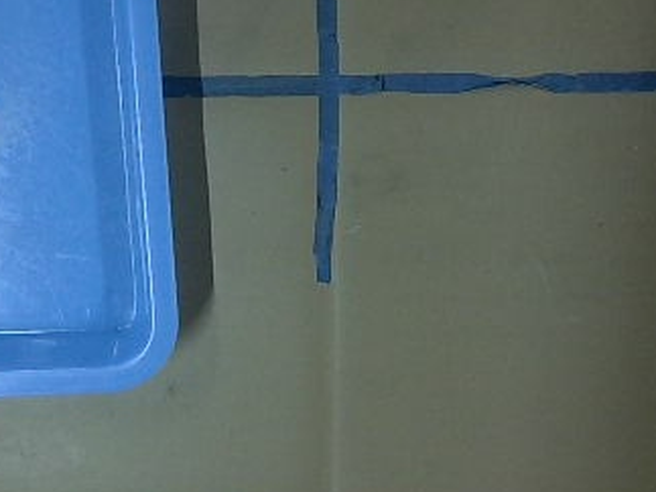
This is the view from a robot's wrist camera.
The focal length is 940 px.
Prompt: Estimate depth: pixel column 59, row 277. Round it.
Response: 0.49 metres

Prompt: Estimate the distance between the camera and pixel column 539, row 104. Round it.
Response: 0.47 metres

Prompt: If I'm looking through this camera, how far away is pixel column 342, row 273? Round it.
Response: 0.49 metres

Prompt: How far does pixel column 240, row 53 lie from the point of view of this shot? Round it.
Response: 0.46 metres

